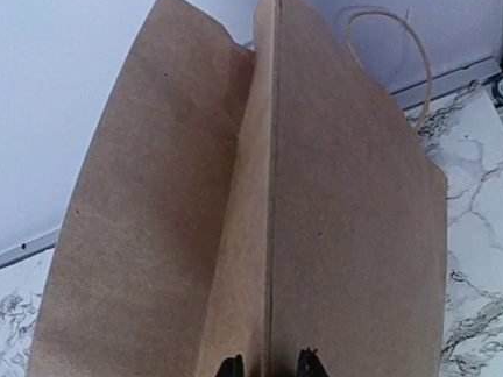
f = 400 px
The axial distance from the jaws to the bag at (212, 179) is nine centimetres.
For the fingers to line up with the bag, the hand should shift two centimetres to the left.
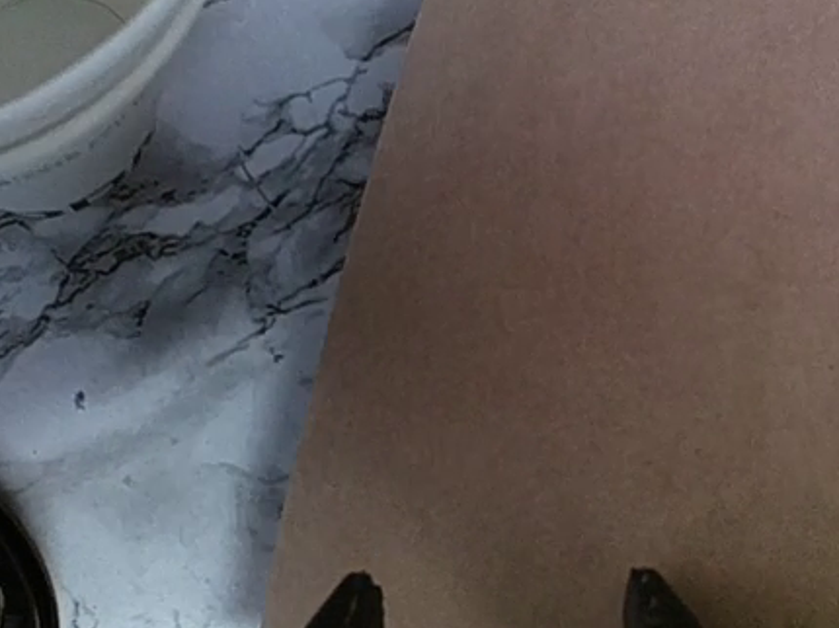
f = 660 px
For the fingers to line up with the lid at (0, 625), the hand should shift fifteen centimetres to the left.
